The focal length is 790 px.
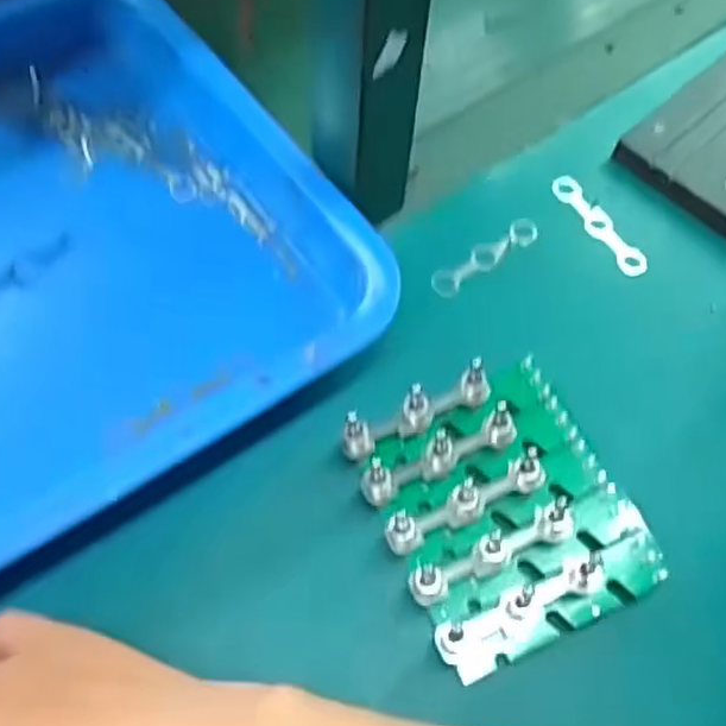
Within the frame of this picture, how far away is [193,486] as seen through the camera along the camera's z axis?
37.7 cm

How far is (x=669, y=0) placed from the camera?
0.604m

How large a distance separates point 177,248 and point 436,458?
0.192 metres

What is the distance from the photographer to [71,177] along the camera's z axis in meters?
0.473

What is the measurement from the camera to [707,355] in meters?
0.452

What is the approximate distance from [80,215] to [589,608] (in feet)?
1.138

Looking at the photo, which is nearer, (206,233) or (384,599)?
(384,599)

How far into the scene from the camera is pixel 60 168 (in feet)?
1.567

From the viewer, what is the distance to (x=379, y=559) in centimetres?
36.9

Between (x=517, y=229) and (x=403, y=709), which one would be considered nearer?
(x=403, y=709)

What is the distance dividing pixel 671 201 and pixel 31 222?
383 mm

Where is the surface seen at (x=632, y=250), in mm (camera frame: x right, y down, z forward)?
(162, -68, 470)

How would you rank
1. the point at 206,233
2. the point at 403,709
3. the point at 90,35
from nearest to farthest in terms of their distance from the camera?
1. the point at 403,709
2. the point at 206,233
3. the point at 90,35

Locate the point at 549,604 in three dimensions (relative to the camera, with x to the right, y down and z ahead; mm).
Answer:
(84, 108, 355)

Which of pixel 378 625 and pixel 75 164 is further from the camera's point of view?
pixel 75 164

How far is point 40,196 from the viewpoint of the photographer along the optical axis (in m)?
0.464

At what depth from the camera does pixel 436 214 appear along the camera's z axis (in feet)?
1.582

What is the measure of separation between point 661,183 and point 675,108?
6.6 cm

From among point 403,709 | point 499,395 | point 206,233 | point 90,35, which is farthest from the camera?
point 90,35

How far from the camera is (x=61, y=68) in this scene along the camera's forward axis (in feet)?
1.645

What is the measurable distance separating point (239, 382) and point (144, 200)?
15.8 cm

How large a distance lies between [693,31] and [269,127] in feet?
1.137

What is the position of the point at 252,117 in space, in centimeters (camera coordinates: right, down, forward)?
(-6.5, -14.4, 46.2)
